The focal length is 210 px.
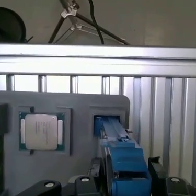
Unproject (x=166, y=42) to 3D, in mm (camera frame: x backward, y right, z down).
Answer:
(-1042, 347, -279)

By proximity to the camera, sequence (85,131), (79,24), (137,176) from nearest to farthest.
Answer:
(137,176), (85,131), (79,24)

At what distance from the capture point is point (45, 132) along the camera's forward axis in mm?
241

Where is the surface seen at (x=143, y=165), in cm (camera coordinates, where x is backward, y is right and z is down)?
(-11.6, 2.6, 3.8)

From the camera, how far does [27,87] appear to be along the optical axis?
25.8 cm

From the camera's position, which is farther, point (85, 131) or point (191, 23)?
point (191, 23)

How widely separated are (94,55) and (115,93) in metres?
0.053

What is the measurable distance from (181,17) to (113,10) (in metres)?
0.349

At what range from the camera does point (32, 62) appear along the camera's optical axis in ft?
0.843

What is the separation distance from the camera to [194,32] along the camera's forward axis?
1.041 m

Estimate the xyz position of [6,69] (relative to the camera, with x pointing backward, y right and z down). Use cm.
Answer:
(-25.7, -11.1, -3.4)

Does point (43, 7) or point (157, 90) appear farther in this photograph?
point (43, 7)

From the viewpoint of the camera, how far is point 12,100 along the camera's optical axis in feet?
0.818

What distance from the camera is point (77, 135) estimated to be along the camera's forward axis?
24.7 centimetres

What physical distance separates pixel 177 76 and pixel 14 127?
0.209 metres

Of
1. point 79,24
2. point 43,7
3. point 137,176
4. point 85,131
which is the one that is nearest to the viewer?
point 137,176

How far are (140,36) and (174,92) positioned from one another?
0.848 m

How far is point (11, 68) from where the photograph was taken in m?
0.256

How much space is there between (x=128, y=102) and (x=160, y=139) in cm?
6.4

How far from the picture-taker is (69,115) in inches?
9.55

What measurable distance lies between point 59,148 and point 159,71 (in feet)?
0.506

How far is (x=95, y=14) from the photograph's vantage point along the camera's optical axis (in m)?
1.038
